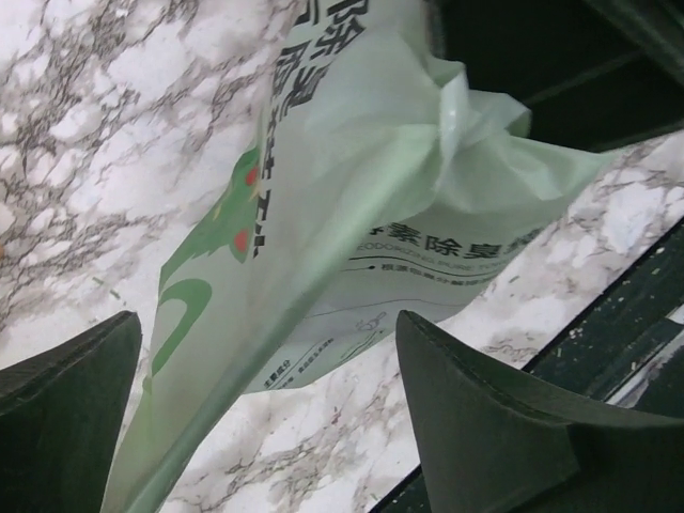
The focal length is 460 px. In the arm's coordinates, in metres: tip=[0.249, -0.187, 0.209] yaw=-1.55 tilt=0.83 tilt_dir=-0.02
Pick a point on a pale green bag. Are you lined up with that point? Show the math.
Pale green bag: at (393, 150)
Going straight down, the gripper lands at: (267, 276)
Gap right in the picture ~ 0.031 m
Gap up in the picture ~ 0.047 m
Picture right, in the arm's axes = (cos(yaw), sin(yaw)) = (cos(-1.55), sin(-1.55)) = (0.021, -1.000)
Picture up, in the arm's axes = (-sin(yaw), cos(yaw)) = (1.000, 0.021)
Move = gap right * picture right + gap up * picture up = 0.031 * (0.021, -1.000) + 0.047 * (1.000, 0.021) = (0.048, -0.030) m
Target = tip + move = (0.249, -0.187) + (0.048, -0.030) = (0.297, -0.217) m
Length of the move = sqrt(0.048**2 + (-0.030)**2) = 0.057 m
Lined up (within 0.02 m)? 0.057 >= 0.02, so no
